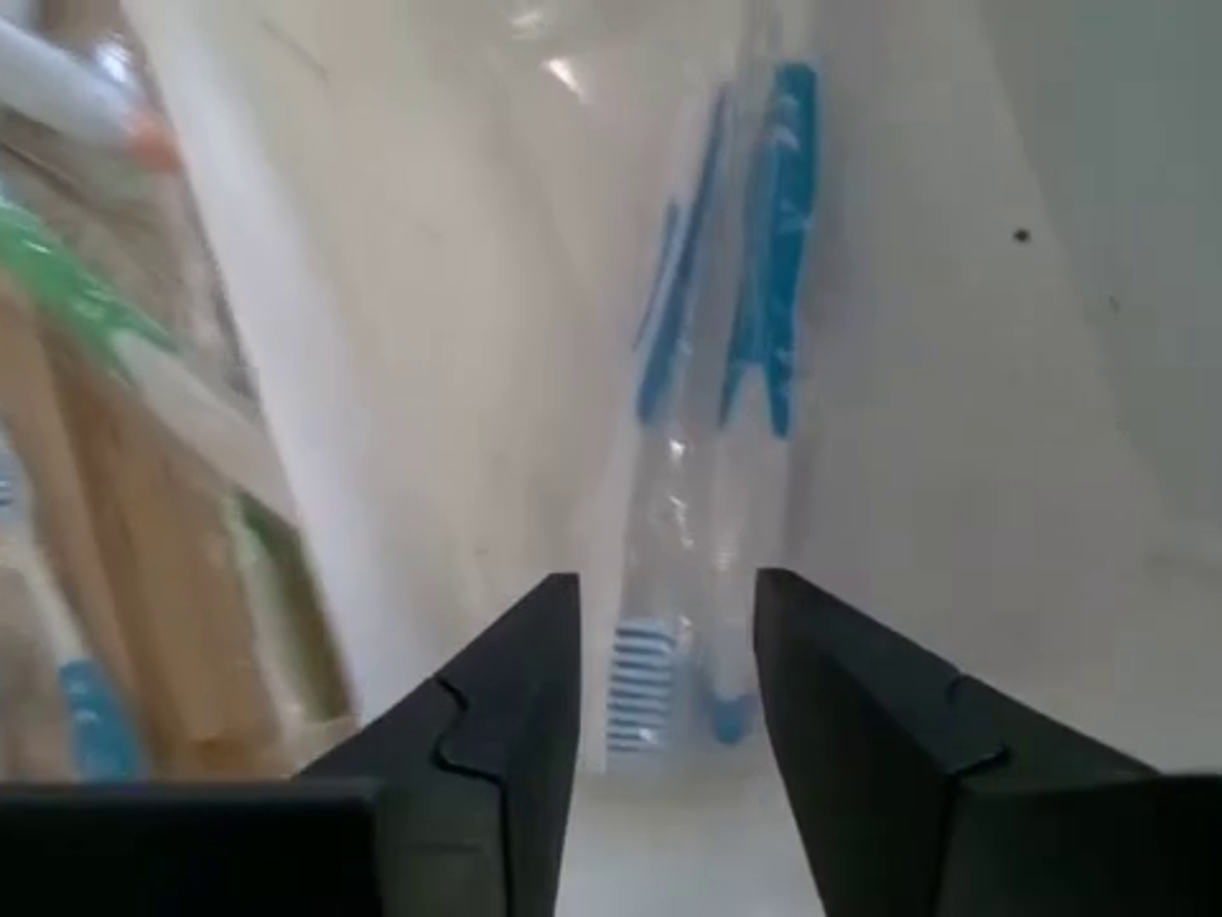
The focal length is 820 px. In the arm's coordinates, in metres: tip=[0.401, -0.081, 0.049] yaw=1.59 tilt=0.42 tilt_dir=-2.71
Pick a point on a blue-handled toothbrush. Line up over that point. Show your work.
Blue-handled toothbrush: at (726, 485)
Spot straight below the gripper: (701, 564)
Error right in the picture ≈ 0.004 m
Error up in the picture ≈ 0.015 m
Picture right, in the arm's axes = (cos(yaw), sin(yaw)) = (cos(1.59), sin(1.59)) = (-0.019, 1.000)
Picture up, in the arm's axes = (-sin(yaw), cos(yaw)) = (-1.000, -0.019)
Move = error right · picture right + error up · picture up = 0.004 · (-0.019, 1.000) + 0.015 · (-1.000, -0.019) = (-0.015, 0.004) m
Target = tip + move = (0.401, -0.081) + (-0.015, 0.004) = (0.386, -0.077) m
Length of the move = √((-0.015)² + 0.004²) = 0.016 m
Lined up to begin with (within 0.02 m)? 0.016 < 0.02, so yes
